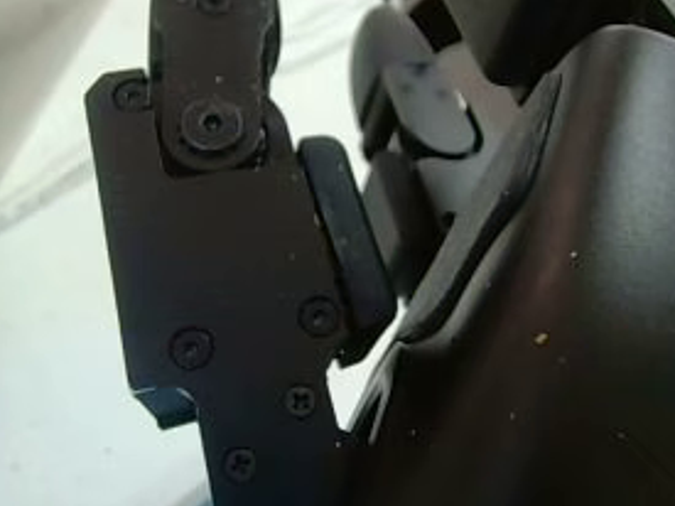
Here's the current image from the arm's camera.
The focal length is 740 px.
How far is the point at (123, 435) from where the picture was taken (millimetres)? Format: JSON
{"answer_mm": 263}

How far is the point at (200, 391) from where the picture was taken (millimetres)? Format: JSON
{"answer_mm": 72}

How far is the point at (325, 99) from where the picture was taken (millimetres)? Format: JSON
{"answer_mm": 440}

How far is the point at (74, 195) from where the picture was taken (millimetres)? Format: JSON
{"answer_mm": 292}

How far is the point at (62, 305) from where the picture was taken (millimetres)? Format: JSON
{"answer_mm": 269}

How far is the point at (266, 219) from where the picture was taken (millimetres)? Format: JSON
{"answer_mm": 78}

